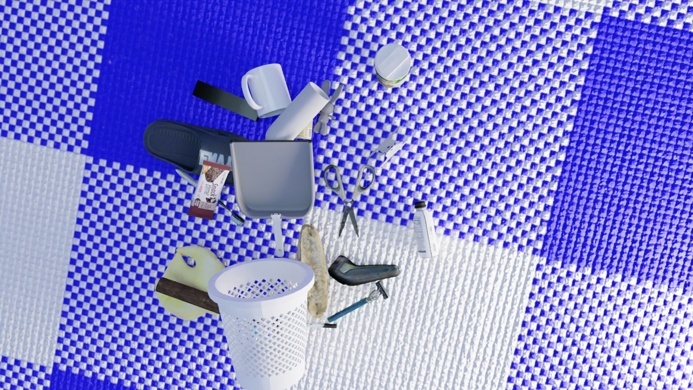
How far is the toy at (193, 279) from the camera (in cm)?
106.8
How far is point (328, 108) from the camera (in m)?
1.01
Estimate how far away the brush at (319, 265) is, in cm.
101.6
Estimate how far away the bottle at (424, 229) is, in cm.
103.0
